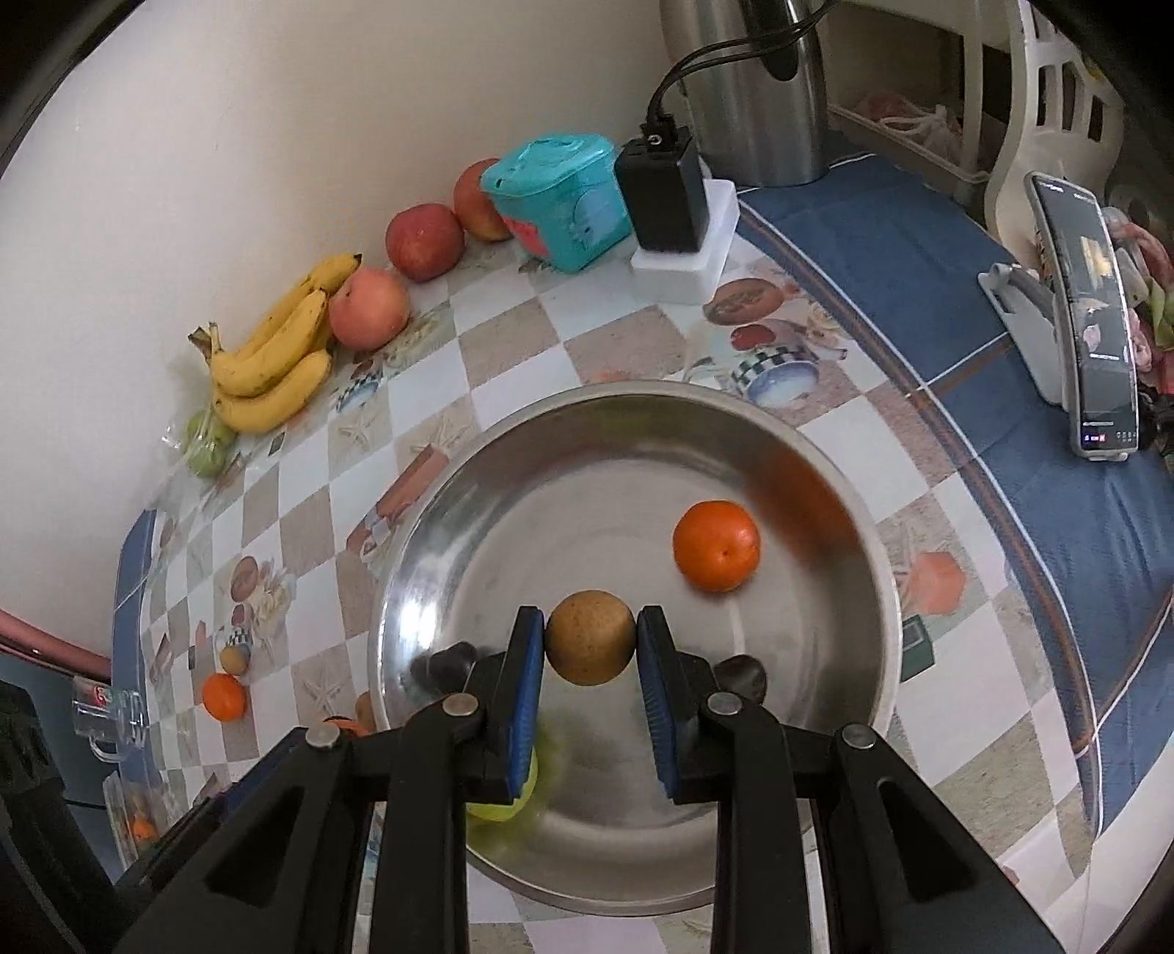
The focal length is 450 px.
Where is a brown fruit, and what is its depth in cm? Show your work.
Position in the image: (588, 627)
Edge pixels: (590, 590), (590, 685)
Size in the image = 685 − 590 = 95 px
Physical size ≈ 2.6 cm
Depth = focal length × physical size ÷ size in the image = 450 × 2.6 ÷ 95 = 12.3 cm
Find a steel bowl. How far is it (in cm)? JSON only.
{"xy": [572, 494], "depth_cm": 22.8}
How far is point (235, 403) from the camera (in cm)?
34.8
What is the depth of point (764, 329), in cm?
23.0
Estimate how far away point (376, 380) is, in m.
0.326
